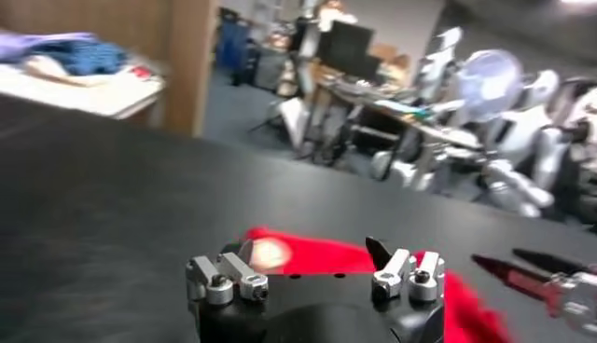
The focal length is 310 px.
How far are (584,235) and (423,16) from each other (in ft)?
21.408

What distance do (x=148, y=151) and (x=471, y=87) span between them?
1.598 m

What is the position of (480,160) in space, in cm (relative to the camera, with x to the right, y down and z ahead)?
(95.6, -6.3, 160.3)

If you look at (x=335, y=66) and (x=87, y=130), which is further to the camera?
(x=335, y=66)

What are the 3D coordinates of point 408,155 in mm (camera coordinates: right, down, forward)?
(1118, -179, 3143)

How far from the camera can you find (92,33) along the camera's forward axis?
1134 mm

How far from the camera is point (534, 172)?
1.717m

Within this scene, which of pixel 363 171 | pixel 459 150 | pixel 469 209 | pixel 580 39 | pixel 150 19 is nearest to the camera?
pixel 469 209

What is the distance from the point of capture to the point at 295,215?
426 millimetres

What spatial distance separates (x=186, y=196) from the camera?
15.39 inches

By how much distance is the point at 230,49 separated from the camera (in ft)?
22.051

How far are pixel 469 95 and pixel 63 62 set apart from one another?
5.454ft

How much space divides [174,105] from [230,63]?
247.23 inches

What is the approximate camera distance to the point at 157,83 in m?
0.915

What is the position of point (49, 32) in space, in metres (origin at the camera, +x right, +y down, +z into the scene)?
(-0.900, -0.507, 1.097)

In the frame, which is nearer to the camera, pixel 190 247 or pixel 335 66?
pixel 190 247

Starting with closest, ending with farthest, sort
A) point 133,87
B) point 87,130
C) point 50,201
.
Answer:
point 50,201 < point 87,130 < point 133,87

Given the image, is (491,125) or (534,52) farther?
(534,52)

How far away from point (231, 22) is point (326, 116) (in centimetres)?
552.2

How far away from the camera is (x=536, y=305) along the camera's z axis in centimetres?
39.4

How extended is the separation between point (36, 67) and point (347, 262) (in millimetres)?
739

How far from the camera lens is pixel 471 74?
1538 mm

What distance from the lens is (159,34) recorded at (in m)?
1.206
